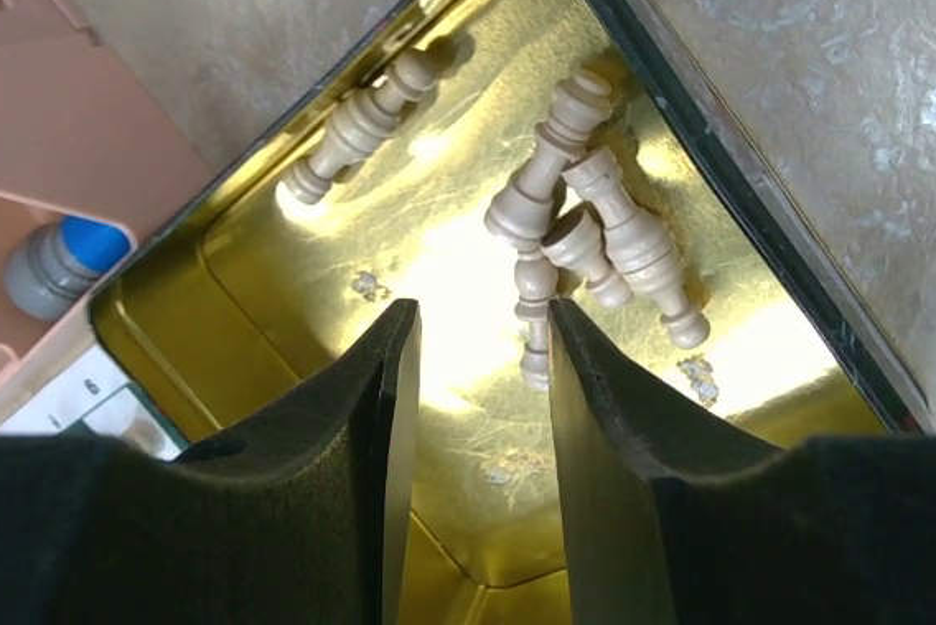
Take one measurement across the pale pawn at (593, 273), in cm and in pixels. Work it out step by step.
Real size ~ 2.9 cm
Edges: (557, 220), (616, 307)
Apparent size = sqrt((616 - 557)**2 + (307 - 220)**2) = 105 px
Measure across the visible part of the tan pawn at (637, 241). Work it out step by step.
Real size ~ 5.7 cm
Edges: (587, 158), (698, 343)
Apparent size = sqrt((698 - 587)**2 + (343 - 158)**2) = 216 px
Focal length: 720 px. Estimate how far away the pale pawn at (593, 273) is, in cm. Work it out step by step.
Distance = focal length * real size / apparent size = 720 * 2.9 / 105 = 19.9 cm
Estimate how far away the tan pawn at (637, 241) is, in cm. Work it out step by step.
Distance = focal length * real size / apparent size = 720 * 5.7 / 216 = 19.0 cm
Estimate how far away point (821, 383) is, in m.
0.194
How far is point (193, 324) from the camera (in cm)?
23.1
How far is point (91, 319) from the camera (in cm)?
20.1
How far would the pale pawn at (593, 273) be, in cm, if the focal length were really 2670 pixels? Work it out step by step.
Distance = focal length * real size / apparent size = 2670 * 2.9 / 105 = 73.7 cm
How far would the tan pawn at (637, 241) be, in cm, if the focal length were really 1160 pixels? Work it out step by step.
Distance = focal length * real size / apparent size = 1160 * 5.7 / 216 = 30.6 cm
